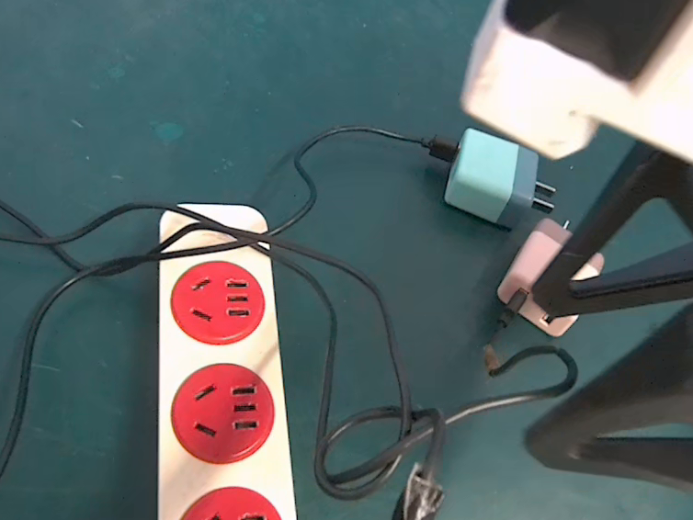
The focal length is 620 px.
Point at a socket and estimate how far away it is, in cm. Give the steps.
Location: (221, 413)
Edges: (208, 367), (239, 460)
Size in pixels = √((239 − 208)² + (460 − 367)²) = 98 px
Real size ≈ 3.5 cm
Distance = focal length × real size ÷ size in pixels = 620 × 3.5 ÷ 98 = 22.1 cm
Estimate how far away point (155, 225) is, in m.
0.283
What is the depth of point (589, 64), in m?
0.114
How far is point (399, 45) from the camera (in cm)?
39.5
